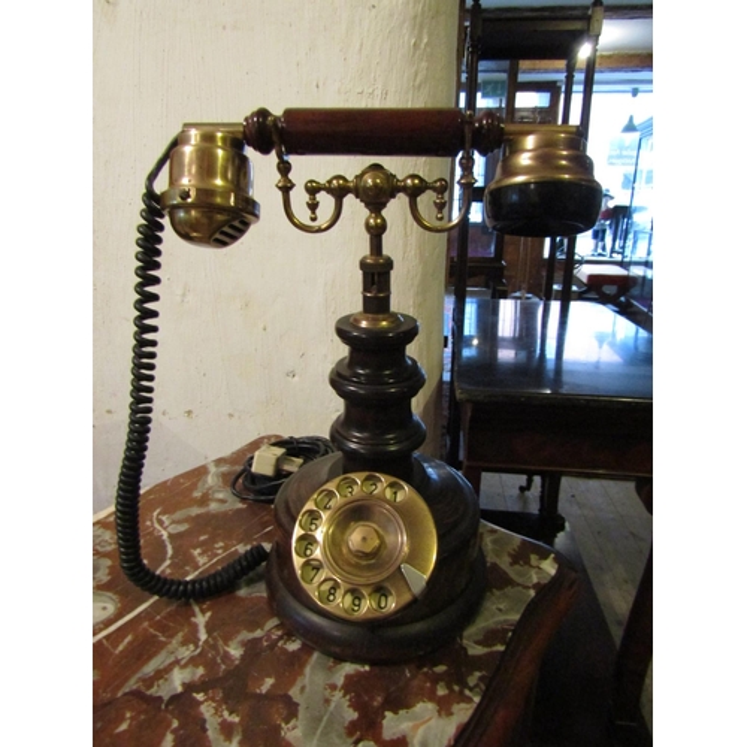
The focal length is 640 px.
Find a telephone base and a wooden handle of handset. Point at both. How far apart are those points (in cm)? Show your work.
Telephone base: at (377, 635), depth ≈ 40.3 cm
Wooden handle of handset: at (372, 130), depth ≈ 38.8 cm
Difference in the image plane ≈ 31.2 cm
Depth difference = 40.3 − 38.8 = 1.5 cm
Total distance = √(difference in the image plane² + depth difference²) = √(31.2² + 1.5²) = 31.2 cm
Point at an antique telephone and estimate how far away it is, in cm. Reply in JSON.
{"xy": [377, 481], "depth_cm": 42.0}
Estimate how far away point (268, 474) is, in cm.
62.4
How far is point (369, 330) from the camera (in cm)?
40.3
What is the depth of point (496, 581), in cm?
48.4
